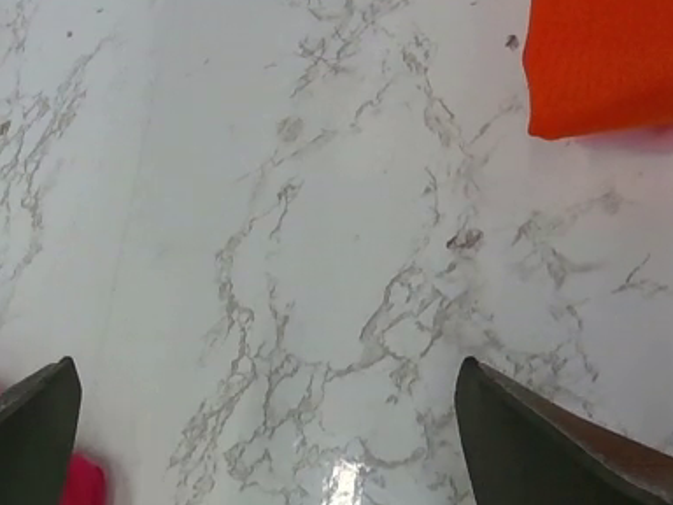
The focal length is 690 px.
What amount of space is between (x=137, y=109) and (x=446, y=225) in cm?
17.5

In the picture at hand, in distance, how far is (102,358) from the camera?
300mm

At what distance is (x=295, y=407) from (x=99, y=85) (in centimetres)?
21.3

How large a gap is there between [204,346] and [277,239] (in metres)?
0.054

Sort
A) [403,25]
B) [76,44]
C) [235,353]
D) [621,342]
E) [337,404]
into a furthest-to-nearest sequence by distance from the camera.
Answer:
1. [76,44]
2. [403,25]
3. [235,353]
4. [337,404]
5. [621,342]

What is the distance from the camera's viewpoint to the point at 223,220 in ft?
0.986

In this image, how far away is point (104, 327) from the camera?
305 millimetres

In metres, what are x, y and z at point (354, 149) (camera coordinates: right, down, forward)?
(0.007, -0.042, 0.288)

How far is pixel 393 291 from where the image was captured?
260mm

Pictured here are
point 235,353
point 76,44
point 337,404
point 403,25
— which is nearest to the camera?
point 337,404

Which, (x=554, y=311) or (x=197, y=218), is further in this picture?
(x=197, y=218)

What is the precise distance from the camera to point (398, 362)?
0.821 feet

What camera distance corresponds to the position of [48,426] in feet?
0.404

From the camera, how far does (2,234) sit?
351mm

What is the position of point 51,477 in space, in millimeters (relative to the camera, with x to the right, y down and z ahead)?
(-55, 43, 125)

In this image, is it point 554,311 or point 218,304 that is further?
point 218,304

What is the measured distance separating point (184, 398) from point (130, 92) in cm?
16.7

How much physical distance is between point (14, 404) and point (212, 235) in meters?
0.191

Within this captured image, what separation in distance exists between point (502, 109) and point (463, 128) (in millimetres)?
16

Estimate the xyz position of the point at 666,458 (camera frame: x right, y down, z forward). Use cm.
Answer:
(4.4, 2.8, 9.5)

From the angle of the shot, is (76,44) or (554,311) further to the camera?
(76,44)

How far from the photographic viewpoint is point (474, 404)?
0.467ft

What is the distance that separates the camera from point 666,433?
213 mm
